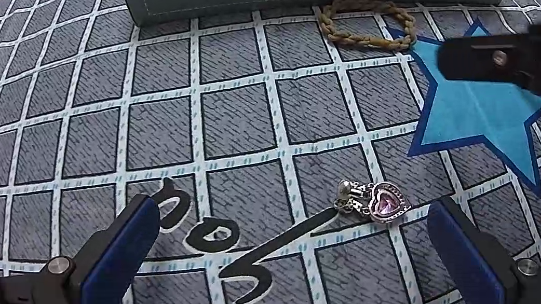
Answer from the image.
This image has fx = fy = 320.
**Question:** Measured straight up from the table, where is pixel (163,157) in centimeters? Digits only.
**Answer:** 0.0

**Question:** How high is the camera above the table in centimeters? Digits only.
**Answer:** 13.3

